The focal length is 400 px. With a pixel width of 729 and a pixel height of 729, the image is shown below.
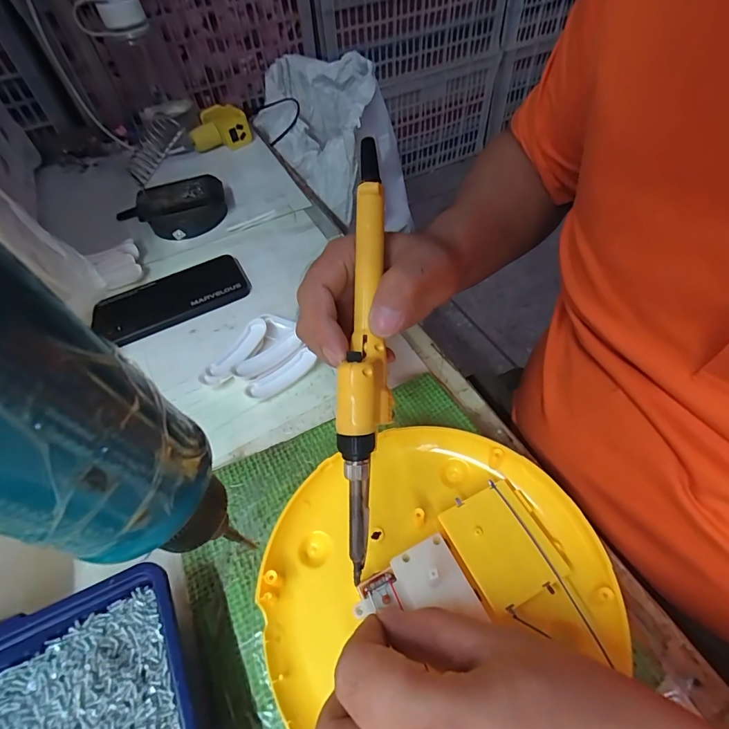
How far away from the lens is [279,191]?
560mm

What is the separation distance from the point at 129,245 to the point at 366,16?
1.415 m

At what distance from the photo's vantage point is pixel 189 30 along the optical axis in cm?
109.3

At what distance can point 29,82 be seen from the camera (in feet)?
3.591

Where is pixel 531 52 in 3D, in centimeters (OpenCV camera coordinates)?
(74.3, -138.9, 176.4)

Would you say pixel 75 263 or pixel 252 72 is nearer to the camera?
pixel 75 263

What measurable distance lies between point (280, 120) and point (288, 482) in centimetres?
73.0

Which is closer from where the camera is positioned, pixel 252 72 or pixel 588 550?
pixel 588 550

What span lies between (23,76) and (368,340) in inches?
58.45

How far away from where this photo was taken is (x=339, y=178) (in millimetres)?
648

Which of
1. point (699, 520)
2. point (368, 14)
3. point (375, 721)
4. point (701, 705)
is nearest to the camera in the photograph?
point (375, 721)

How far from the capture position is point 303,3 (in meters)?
1.271

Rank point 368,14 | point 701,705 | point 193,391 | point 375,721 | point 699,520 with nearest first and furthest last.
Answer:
1. point 375,721
2. point 701,705
3. point 699,520
4. point 193,391
5. point 368,14

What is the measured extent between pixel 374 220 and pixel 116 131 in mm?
740

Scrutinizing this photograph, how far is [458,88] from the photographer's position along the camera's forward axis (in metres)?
1.744

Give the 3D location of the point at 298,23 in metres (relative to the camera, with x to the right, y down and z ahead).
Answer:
(-0.216, -1.114, 1.297)

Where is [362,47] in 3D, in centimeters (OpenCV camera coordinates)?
(-0.6, -115.4, 144.3)

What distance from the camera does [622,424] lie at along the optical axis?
269mm

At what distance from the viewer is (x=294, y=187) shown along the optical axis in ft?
1.847

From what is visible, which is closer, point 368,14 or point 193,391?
point 193,391

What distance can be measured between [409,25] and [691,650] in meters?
1.870

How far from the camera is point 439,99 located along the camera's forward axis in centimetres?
173.0

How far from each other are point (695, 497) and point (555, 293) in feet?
4.235
